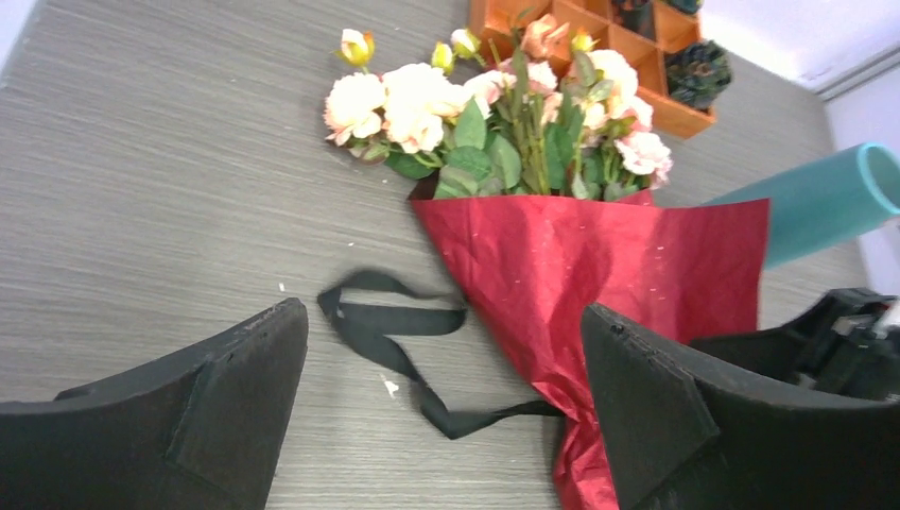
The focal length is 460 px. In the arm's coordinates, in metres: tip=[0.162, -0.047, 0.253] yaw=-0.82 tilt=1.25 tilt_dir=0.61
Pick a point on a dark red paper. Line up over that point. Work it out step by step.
Dark red paper: pixel (544, 255)
Where the gripper would land: (321, 377)
Gap right in the picture: about 0.164 m
Gap up in the picture: about 0.101 m
Picture right, in the arm's axes = (cos(yaw), sin(yaw)) = (cos(-0.82), sin(-0.82)) = (0.682, -0.731)
Picture up, in the arm's axes = (-sin(yaw), cos(yaw)) = (0.731, 0.682)
Move = gap right * picture right + gap up * picture up = 0.164 * (0.682, -0.731) + 0.101 * (0.731, 0.682) = (0.186, -0.051) m
New position = tip + move = (0.162, -0.047) + (0.186, -0.051) = (0.348, -0.098) m
Length of the move = sqrt(0.186^2 + (-0.051)^2) = 0.193 m
Lined up before the move (within 0.02 m)? 0.193 >= 0.02, so no
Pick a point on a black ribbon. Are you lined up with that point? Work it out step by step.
Black ribbon: pixel (364, 323)
Where the gripper would land: (321, 377)
Gap right in the picture: about 0.030 m
Gap up in the picture: about 0.046 m
Picture right, in the arm's axes = (cos(yaw), sin(yaw)) = (cos(-0.82), sin(-0.82)) = (0.682, -0.731)
Picture up, in the arm's axes = (-sin(yaw), cos(yaw)) = (0.731, 0.682)
Move = gap right * picture right + gap up * picture up = 0.030 * (0.682, -0.731) + 0.046 * (0.731, 0.682) = (0.054, 0.009) m
New position = tip + move = (0.162, -0.047) + (0.054, 0.009) = (0.216, -0.038) m
Length of the move = sqrt(0.054^2 + 0.009^2) = 0.055 m
Lined up (within 0.02 m)? 0.055 >= 0.02, so no
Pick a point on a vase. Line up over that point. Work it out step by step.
Vase: pixel (835, 196)
Where the gripper would land: (321, 377)
Gap right in the picture: about 0.387 m
Gap up in the picture: about 0.149 m
Picture right, in the arm's axes = (cos(yaw), sin(yaw)) = (cos(-0.82), sin(-0.82)) = (0.682, -0.731)
Picture up, in the arm's axes = (-sin(yaw), cos(yaw)) = (0.731, 0.682)
Move = gap right * picture right + gap up * picture up = 0.387 * (0.682, -0.731) + 0.149 * (0.731, 0.682) = (0.373, -0.181) m
New position = tip + move = (0.162, -0.047) + (0.373, -0.181) = (0.535, -0.228) m
Length of the move = sqrt(0.373^2 + (-0.181)^2) = 0.415 m
Lined up before the move (within 0.02 m)? 0.415 >= 0.02, so no
